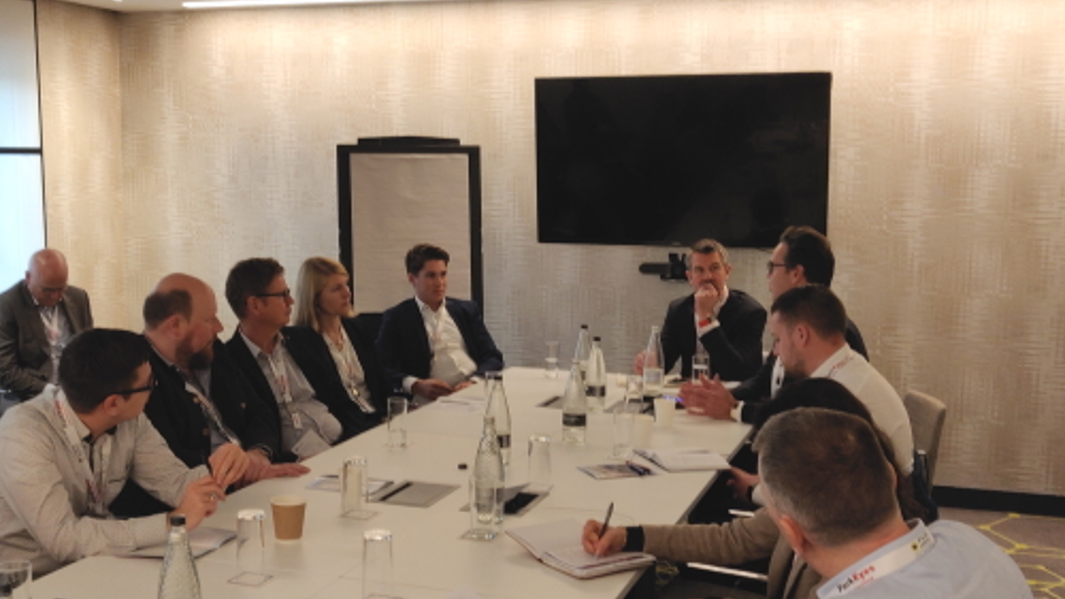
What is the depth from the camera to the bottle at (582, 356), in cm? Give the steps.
Opposite edges: (588, 323), (581, 381)
Physical span across the view: about 24.4 cm
Span in pixels = sqrt((588 - 581)^2 + (381 - 323)^2) = 58 px
Focal length: about 1230 px
Distance from the camera = focal length * physical span / span in pixels = 1230 * 24.4 / 58 = 517.4 cm
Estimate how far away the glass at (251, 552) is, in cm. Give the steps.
Opposite edges: (257, 508), (248, 586)
Physical span across the view: about 17.5 cm
Span in pixels = sqrt((257 - 248)^2 + (586 - 508)^2) = 79 px
Distance from the camera = focal length * physical span / span in pixels = 1230 * 17.5 / 79 = 272.5 cm
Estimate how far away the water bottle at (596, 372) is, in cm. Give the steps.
Opposite edges: (596, 335), (596, 409)
Physical span across the view: about 28.1 cm
Span in pixels = 409 - 335 = 74 px
Distance from the camera = focal length * physical span / span in pixels = 1230 * 28.1 / 74 = 467.1 cm
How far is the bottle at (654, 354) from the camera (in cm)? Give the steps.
Opposite edges: (653, 326), (653, 391)
Physical span across the view: about 27.6 cm
Span in pixels = 391 - 326 = 65 px
Distance from the camera = focal length * physical span / span in pixels = 1230 * 27.6 / 65 = 522.3 cm
